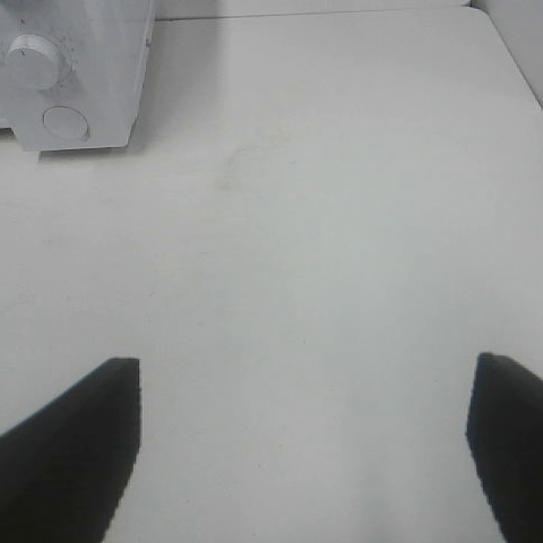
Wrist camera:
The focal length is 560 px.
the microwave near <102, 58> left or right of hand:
Left.
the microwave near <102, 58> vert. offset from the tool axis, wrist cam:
Up by 5.3 centimeters.
